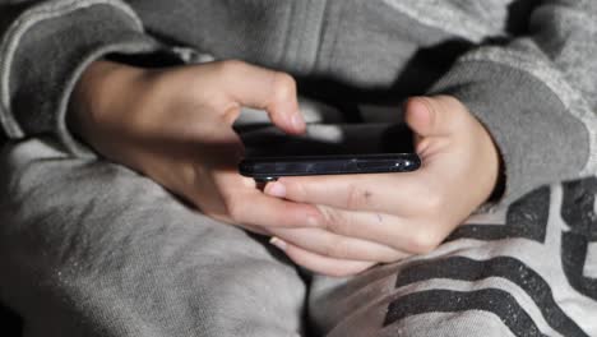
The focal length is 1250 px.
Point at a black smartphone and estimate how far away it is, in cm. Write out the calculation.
Pixel: (327, 165)
Opposite edges: (239, 169), (420, 161)
Size in pixels = sqrt((420 - 239)^2 + (169 - 161)^2) = 181 px
Actual size: about 7.1 cm
Depth = focal length * actual size / size in pixels = 1250 * 7.1 / 181 = 49.0 cm
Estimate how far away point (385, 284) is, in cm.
56.2
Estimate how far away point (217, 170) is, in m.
0.567
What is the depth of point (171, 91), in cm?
60.3
